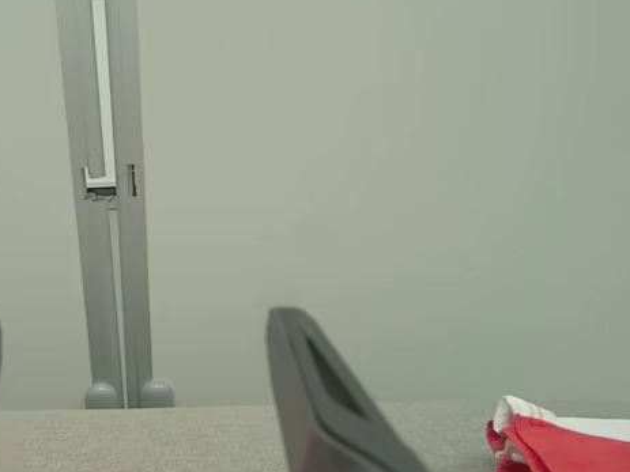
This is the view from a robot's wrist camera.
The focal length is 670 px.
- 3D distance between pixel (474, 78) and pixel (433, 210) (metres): 0.138
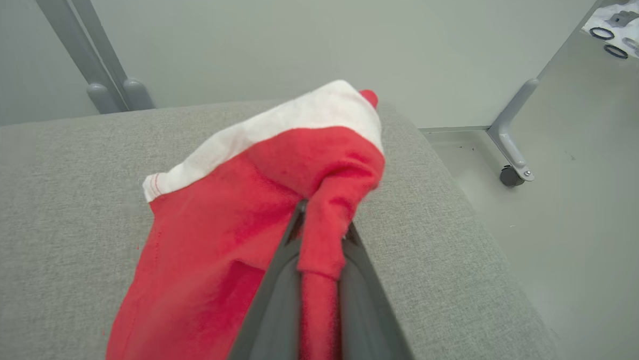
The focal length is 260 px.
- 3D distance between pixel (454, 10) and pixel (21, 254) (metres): 0.759
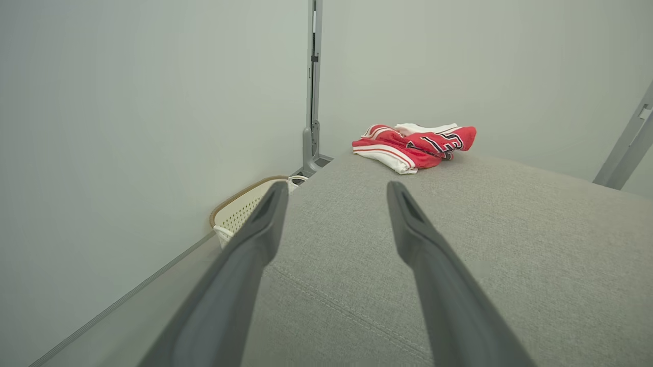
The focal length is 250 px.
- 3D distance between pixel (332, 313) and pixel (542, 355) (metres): 0.198
